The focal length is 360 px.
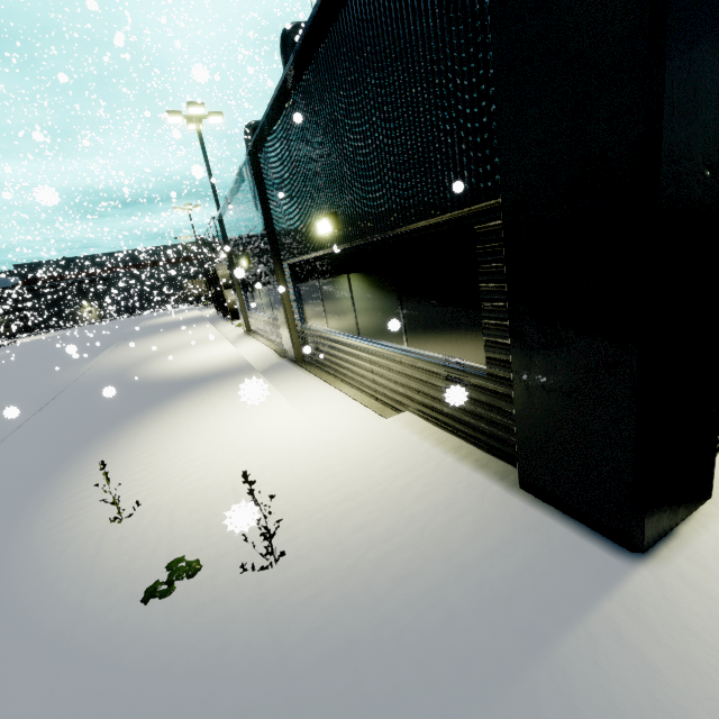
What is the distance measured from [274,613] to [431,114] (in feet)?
13.7

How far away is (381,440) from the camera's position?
444cm

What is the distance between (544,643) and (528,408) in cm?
150

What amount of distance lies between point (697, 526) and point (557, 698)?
1668 millimetres

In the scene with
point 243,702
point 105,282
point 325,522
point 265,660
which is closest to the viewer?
point 243,702

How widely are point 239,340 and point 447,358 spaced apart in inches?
499

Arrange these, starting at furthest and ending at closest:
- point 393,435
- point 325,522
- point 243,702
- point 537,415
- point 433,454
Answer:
point 393,435 > point 433,454 > point 325,522 > point 537,415 > point 243,702

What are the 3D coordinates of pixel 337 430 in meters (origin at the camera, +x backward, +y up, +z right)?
(-5.24, -1.04, -0.32)

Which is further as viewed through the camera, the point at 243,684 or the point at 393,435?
the point at 393,435

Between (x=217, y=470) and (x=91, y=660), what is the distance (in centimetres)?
219

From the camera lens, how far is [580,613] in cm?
207

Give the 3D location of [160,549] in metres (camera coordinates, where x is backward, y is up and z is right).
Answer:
(-3.21, -1.70, -1.78)

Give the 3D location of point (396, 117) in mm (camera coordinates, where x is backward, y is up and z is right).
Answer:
(-3660, 2465, 372)

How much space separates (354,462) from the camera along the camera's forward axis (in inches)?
160

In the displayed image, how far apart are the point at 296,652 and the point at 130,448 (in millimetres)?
4674

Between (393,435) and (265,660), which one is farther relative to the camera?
(393,435)

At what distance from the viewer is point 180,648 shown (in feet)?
7.50

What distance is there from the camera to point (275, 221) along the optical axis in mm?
8430

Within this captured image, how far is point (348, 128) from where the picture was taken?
178 inches

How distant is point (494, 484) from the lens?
129 inches

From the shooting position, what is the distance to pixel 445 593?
2.34 meters

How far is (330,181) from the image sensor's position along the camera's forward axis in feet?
17.5

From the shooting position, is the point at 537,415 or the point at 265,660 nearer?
the point at 265,660
